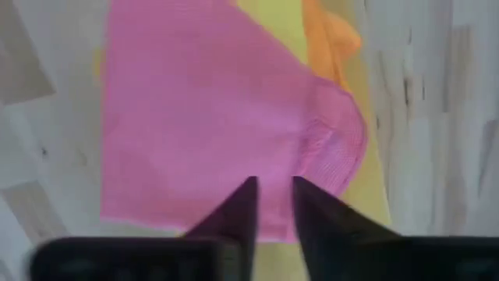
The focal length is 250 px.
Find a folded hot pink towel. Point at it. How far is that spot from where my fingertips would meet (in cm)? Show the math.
Where the fingertips would meet: at (274, 184), depth ~ 10.9 cm
Folded hot pink towel: at (203, 117), depth ~ 14.4 cm
Forward = object depth - fingertip depth = 14.4 - 10.9 = 3.5 cm
Right of the fingertips ~ -3.7 cm
Down from the fingertips ~ -3.2 cm
Distance = sqrt(forward**2 + right**2 + down**2) = sqrt(3.5**2 + (-3.7)**2 + (-3.2)**2) = 6.0 cm
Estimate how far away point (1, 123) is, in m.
0.229
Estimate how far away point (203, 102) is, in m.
0.141
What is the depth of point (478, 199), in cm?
33.3
